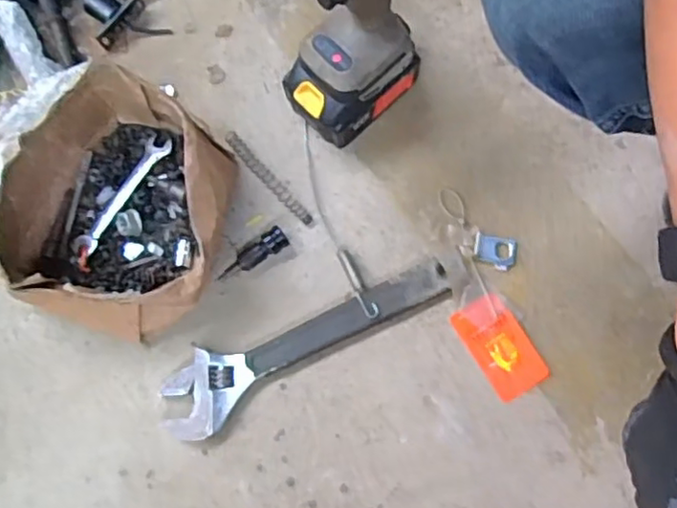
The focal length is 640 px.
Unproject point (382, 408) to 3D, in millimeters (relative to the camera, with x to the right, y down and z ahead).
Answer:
(39, 137, 555)

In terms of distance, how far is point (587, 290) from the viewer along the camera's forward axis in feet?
1.869

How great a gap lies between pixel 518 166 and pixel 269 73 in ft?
0.855

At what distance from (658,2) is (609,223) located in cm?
38.2

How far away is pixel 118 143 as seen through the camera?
62.5cm

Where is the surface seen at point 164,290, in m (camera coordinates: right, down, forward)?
(-0.137, 0.029, 0.511)

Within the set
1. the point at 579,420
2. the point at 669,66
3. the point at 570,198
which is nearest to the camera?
the point at 669,66

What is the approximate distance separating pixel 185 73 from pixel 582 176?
40.1 cm

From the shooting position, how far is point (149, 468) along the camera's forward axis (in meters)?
0.551

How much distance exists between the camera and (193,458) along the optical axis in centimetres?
55.0

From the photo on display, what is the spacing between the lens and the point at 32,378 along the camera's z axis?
22.85 inches

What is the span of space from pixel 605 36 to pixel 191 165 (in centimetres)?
34.6

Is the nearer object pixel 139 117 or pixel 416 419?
pixel 416 419

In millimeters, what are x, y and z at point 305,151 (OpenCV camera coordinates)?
(-31, -97, 618)

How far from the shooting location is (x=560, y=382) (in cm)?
55.2

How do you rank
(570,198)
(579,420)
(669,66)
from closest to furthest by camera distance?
(669,66) < (579,420) < (570,198)

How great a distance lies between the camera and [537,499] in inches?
20.81

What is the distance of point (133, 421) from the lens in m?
0.560

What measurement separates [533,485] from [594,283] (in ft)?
0.616

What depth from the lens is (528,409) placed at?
0.547 meters

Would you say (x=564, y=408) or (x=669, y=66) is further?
(x=564, y=408)

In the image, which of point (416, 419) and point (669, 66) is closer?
point (669, 66)

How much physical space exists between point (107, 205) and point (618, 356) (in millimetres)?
485
